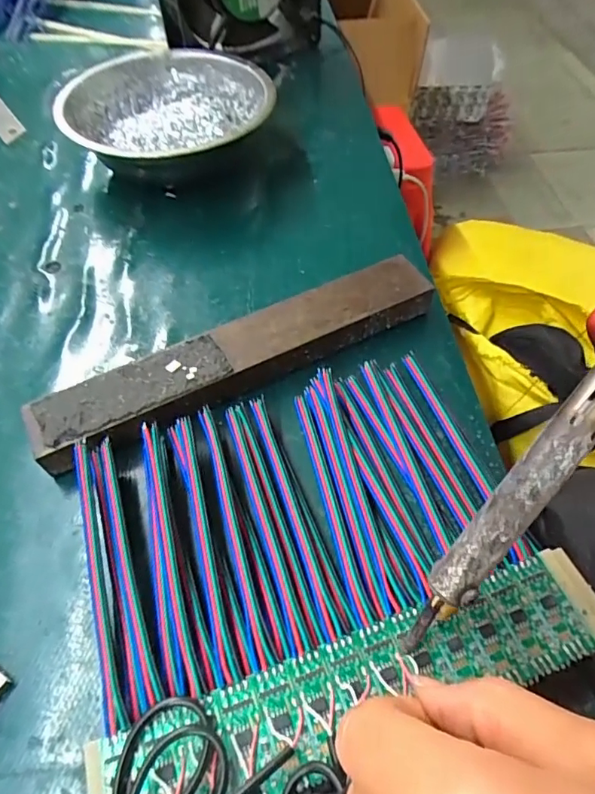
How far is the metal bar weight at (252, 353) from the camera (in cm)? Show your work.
Endpoints: (30, 446), (420, 273)
Physical span ~ 19.4 cm
Span in pixels = sqrt((420 - 30)**2 + (446 - 273)**2) = 427 px
Focal length ~ 510 px
Depth = focal length * physical span / span in pixels = 510 * 19.4 / 427 = 23.2 cm
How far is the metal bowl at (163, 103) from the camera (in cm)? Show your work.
Endpoints: (52, 111), (275, 96)
Physical span ~ 14.5 cm
Span in pixels = sqrt((275 - 52)**2 + (111 - 96)**2) = 224 px
Depth = focal length * physical span / span in pixels = 510 * 14.5 / 224 = 33.0 cm
